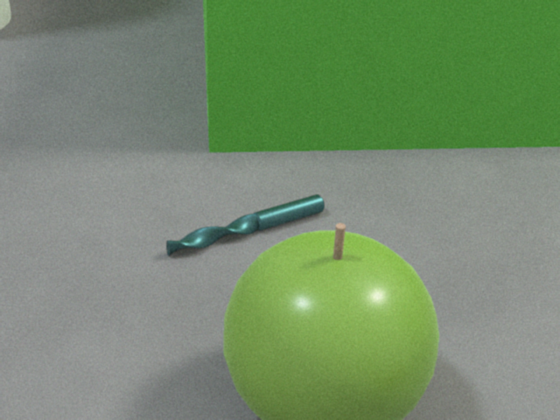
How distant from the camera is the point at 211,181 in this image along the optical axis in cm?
33.5

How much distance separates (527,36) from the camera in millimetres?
337

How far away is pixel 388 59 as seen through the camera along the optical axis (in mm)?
337

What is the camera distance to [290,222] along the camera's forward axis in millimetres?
312

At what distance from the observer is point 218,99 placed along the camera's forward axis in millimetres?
340

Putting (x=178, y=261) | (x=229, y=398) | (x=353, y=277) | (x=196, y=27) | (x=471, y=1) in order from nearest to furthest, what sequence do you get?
(x=353, y=277), (x=229, y=398), (x=178, y=261), (x=471, y=1), (x=196, y=27)

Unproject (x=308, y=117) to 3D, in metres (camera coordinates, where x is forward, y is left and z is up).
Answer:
(0.350, -0.013, 0.042)

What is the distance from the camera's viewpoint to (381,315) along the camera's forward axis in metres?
0.193

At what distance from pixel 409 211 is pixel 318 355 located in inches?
5.65

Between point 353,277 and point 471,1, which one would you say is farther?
point 471,1

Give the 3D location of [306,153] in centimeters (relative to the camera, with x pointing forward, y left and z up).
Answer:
(35.8, -1.2, 2.6)

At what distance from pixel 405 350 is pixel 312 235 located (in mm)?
41

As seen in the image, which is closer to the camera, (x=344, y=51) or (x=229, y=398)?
(x=229, y=398)

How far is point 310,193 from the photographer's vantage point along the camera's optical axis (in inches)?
12.99

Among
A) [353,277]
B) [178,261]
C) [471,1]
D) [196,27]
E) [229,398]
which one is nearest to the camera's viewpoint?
[353,277]

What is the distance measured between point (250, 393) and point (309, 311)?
0.095ft

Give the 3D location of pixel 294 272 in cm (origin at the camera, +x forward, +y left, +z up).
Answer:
(20.0, -0.4, -1.6)

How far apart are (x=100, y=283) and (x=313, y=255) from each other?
10.4 centimetres

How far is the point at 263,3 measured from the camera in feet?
1.043

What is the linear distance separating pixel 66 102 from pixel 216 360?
19.6 centimetres

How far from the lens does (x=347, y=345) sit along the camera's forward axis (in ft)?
0.623

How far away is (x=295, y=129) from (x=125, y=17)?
19.3 centimetres

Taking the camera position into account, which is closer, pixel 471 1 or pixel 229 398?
pixel 229 398
